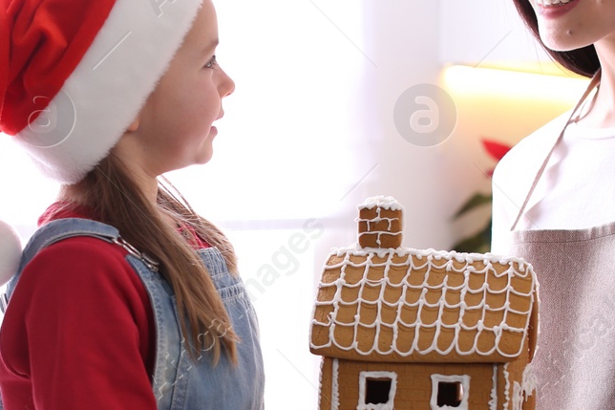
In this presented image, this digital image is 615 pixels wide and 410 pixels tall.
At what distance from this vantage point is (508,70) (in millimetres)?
2379

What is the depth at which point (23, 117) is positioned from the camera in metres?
1.02

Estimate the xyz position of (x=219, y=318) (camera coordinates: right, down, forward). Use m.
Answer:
(-0.08, 0.10, 0.99)

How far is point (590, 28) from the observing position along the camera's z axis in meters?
1.17

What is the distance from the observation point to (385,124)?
7.12 feet

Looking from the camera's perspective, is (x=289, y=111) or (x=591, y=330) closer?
(x=591, y=330)

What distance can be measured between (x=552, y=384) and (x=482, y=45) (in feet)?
3.83

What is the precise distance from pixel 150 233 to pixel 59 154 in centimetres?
11

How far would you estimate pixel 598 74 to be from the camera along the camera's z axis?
1327 mm

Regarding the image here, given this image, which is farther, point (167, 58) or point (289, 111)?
point (289, 111)

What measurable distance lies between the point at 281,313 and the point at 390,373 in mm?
964

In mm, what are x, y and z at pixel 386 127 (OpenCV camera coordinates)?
(144, -141, 2171)

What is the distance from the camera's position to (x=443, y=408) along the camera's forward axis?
1.00 meters

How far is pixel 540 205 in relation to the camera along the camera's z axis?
4.12ft

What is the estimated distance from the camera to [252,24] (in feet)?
6.11

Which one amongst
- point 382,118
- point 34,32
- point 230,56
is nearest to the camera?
point 34,32

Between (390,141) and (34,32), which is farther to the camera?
(390,141)

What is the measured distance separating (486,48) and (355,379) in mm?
1328

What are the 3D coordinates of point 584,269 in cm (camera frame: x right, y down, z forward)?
(27, 6, 114)

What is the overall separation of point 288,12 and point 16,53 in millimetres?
1013

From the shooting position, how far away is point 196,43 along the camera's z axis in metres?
1.08

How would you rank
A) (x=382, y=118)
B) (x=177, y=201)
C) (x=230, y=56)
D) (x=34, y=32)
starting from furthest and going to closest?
(x=382, y=118)
(x=230, y=56)
(x=177, y=201)
(x=34, y=32)

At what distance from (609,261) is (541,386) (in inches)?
6.1
